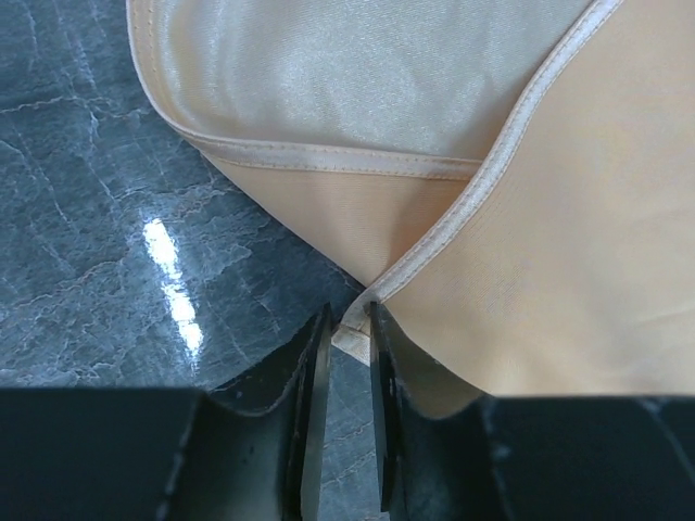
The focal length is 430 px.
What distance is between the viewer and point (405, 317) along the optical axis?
0.508ft

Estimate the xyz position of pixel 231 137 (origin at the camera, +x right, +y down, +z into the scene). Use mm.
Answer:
(-37, -38, 129)

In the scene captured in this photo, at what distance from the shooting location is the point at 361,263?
0.476ft

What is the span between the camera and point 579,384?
18.2cm

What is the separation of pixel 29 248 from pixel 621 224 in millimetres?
208

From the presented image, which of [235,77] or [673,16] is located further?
[673,16]

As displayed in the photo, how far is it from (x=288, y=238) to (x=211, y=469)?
101 millimetres

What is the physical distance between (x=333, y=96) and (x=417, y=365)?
0.283 feet

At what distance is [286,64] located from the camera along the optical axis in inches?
5.00

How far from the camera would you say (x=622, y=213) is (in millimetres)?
165

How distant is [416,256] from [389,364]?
48 mm

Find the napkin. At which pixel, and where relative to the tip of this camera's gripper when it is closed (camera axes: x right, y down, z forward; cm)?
(543, 217), offset (7.2, -3.5, 0.7)

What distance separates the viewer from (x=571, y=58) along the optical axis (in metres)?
0.144

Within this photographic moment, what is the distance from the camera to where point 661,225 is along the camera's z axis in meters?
0.171

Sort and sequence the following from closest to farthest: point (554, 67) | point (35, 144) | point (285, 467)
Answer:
1. point (285, 467)
2. point (35, 144)
3. point (554, 67)

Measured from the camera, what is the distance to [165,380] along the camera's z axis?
0.148 m

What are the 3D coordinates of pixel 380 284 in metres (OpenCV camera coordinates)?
(0.009, 0.008, 0.145)

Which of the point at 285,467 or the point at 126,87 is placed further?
the point at 126,87
